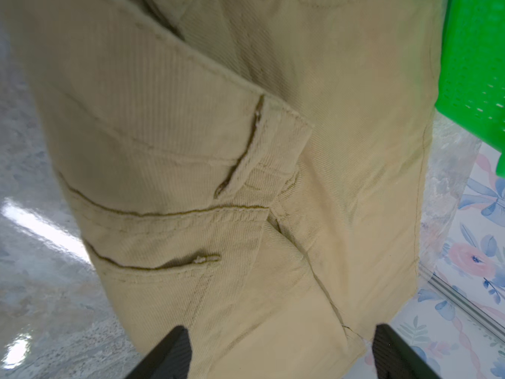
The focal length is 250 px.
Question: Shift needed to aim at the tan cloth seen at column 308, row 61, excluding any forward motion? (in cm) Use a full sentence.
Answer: Centering the claw on the tan cloth means moving it 1.7 cm right and 8.4 cm up.

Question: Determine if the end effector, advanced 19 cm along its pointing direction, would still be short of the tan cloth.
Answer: No.

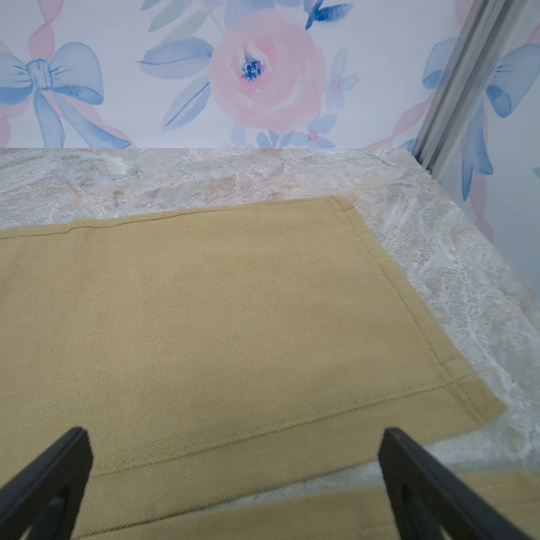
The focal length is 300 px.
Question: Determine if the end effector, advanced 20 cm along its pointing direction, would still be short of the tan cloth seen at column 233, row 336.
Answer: No.

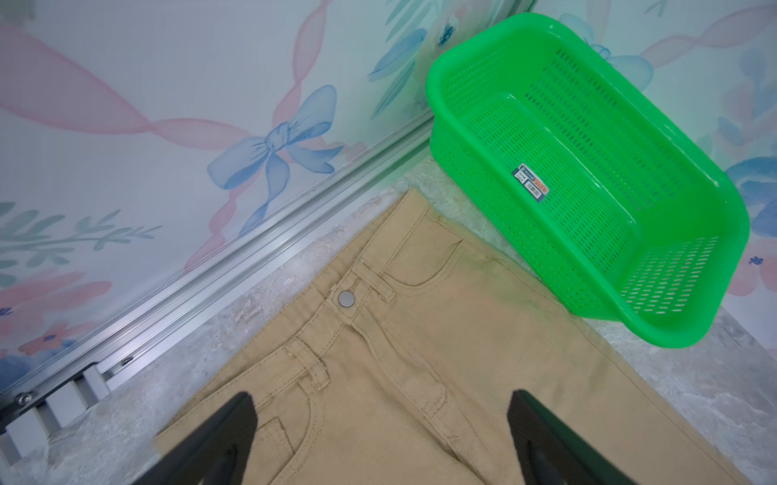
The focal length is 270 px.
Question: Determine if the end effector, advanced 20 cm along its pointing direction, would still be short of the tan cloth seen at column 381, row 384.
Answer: No.

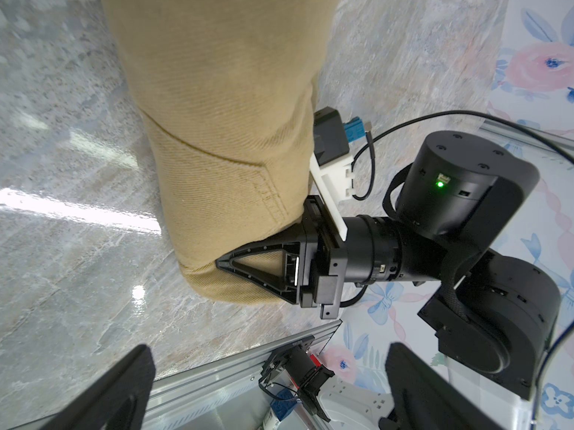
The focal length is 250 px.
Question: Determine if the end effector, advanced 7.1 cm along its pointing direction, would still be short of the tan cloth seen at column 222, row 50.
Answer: No.

